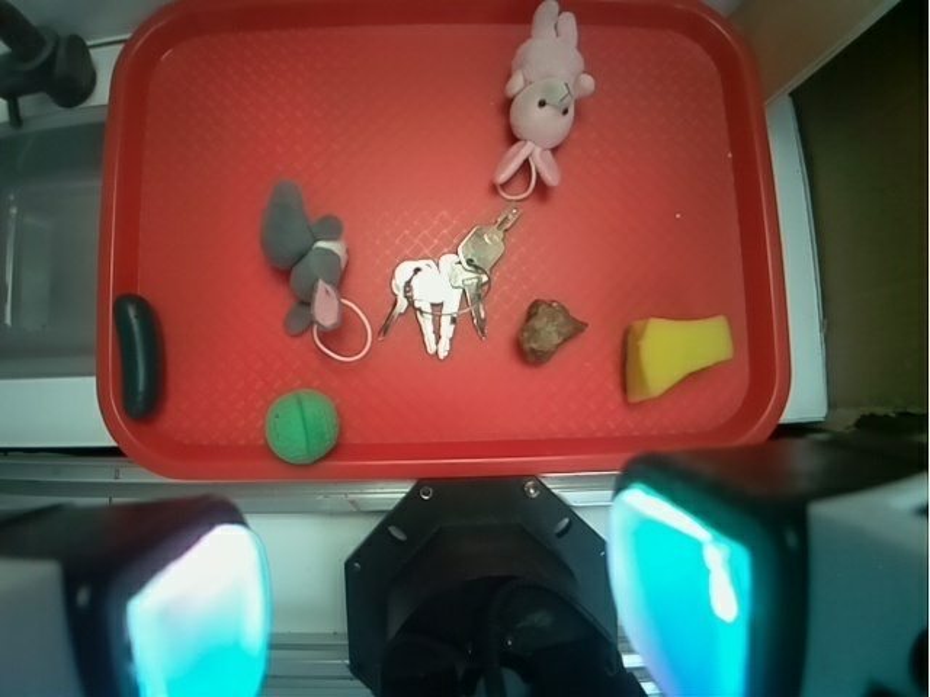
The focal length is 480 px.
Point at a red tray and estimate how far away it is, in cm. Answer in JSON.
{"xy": [438, 87], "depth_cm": 29.8}
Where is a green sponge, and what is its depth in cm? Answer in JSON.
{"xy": [676, 356], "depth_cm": 25.8}
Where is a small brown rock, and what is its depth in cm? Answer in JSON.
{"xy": [551, 328], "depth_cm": 25.8}
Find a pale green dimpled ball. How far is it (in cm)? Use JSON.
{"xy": [302, 424], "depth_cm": 25.7}
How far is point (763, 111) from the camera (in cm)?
28.0
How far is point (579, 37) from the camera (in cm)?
30.1
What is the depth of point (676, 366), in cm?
25.8
